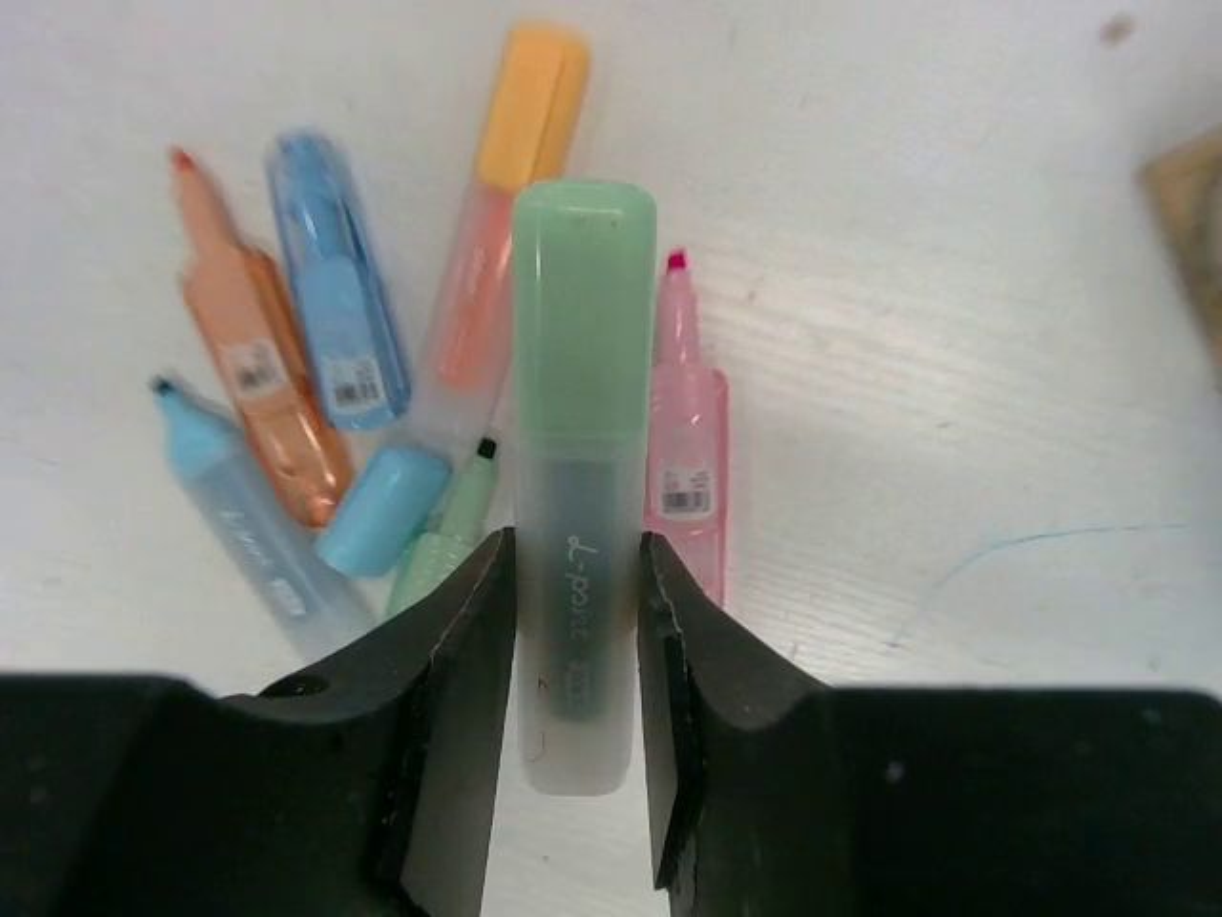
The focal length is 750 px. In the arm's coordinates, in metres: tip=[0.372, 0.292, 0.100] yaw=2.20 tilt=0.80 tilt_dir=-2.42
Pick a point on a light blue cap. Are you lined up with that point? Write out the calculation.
Light blue cap: pixel (384, 511)
Spot straight below the gripper: (580, 552)
Error right in the image ≈ -0.064 m
Error up in the image ≈ -0.002 m
Image right, in the arm's axes = (cos(yaw), sin(yaw)) = (cos(2.20), sin(2.20)) = (-0.589, 0.808)
Image up, in the arm's axes = (-sin(yaw), cos(yaw)) = (-0.808, -0.589)
Move = error right * image right + error up * image up = -0.064 * (-0.589, 0.808) + (-0.002) * (-0.808, -0.589) = (0.039, -0.051) m
New position = tip + move = (0.372, 0.292) + (0.039, -0.051) = (0.411, 0.241) m
Length of the move = sqrt(0.039^2 + (-0.051)^2) = 0.064 m
Lined up (within 0.02 m)? 0.064 >= 0.02, so no
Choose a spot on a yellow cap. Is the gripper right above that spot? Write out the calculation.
Yellow cap: pixel (545, 65)
Spot straight below the gripper: (580, 552)
Error right in the image ≈ -0.019 m
Error up in the image ≈ 0.119 m
Image right, in the arm's axes = (cos(yaw), sin(yaw)) = (cos(2.20), sin(2.20)) = (-0.589, 0.808)
Image up, in the arm's axes = (-sin(yaw), cos(yaw)) = (-0.808, -0.589)
Move = error right * image right + error up * image up = -0.019 * (-0.589, 0.808) + 0.119 * (-0.808, -0.589) = (-0.085, -0.085) m
New position = tip + move = (0.372, 0.292) + (-0.085, -0.085) = (0.287, 0.207) m
Length of the move = sqrt((-0.085)^2 + (-0.085)^2) = 0.120 m
Lined up (within 0.02 m)? 0.120 >= 0.02, so no
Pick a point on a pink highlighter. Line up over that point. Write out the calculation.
Pink highlighter: pixel (690, 392)
Spot straight below the gripper: (580, 552)
Error right in the image ≈ 0.022 m
Error up in the image ≈ 0.034 m
Image right, in the arm's axes = (cos(yaw), sin(yaw)) = (cos(2.20), sin(2.20)) = (-0.589, 0.808)
Image up, in the arm's axes = (-sin(yaw), cos(yaw)) = (-0.808, -0.589)
Move = error right * image right + error up * image up = 0.022 * (-0.589, 0.808) + 0.034 * (-0.808, -0.589) = (-0.040, -0.002) m
New position = tip + move = (0.372, 0.292) + (-0.040, -0.002) = (0.332, 0.290) m
Length of the move = sqrt((-0.040)^2 + (-0.002)^2) = 0.040 m
Lined up already (within 0.02 m)? 0.040 >= 0.02, so no
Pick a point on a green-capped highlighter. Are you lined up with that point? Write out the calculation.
Green-capped highlighter: pixel (583, 234)
Spot straight below the gripper: (580, 552)
Error right in the image ≈ 0.002 m
Error up in the image ≈ 0.059 m
Image right, in the arm's axes = (cos(yaw), sin(yaw)) = (cos(2.20), sin(2.20)) = (-0.589, 0.808)
Image up, in the arm's axes = (-sin(yaw), cos(yaw)) = (-0.808, -0.589)
Move = error right * image right + error up * image up = 0.002 * (-0.589, 0.808) + 0.059 * (-0.808, -0.589) = (-0.049, -0.033) m
New position = tip + move = (0.372, 0.292) + (-0.049, -0.033) = (0.323, 0.259) m
Length of the move = sqrt((-0.049)^2 + (-0.033)^2) = 0.059 m
Lined up (within 0.02 m)? 0.059 >= 0.02, so no
